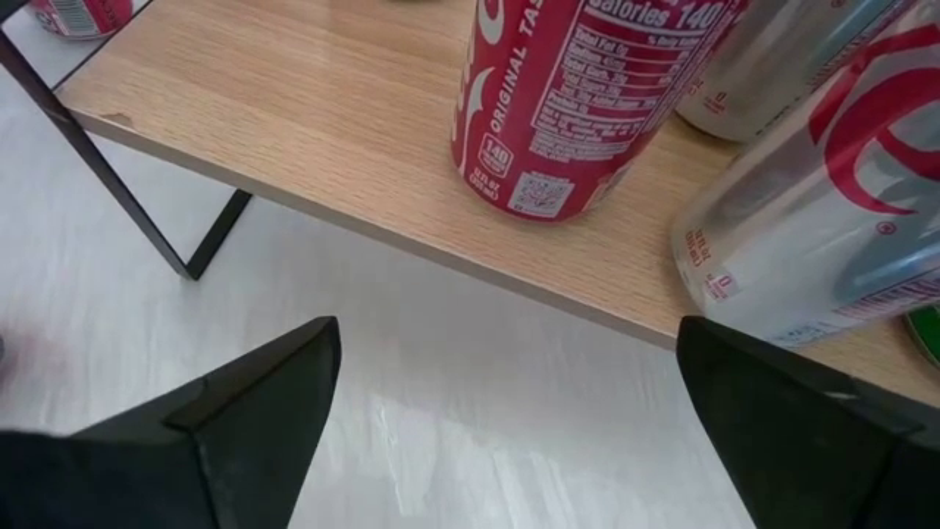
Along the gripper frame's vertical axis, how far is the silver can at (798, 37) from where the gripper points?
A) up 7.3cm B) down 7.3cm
A)
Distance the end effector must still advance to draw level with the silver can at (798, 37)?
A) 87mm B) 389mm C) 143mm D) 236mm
A)
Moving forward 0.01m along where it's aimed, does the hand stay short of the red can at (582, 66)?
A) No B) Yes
B)
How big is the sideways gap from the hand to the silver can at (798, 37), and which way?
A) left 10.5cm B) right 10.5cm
B)
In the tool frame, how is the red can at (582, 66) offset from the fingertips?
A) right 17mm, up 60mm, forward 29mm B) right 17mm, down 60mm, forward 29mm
A)
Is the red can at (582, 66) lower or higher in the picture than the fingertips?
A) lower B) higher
B)
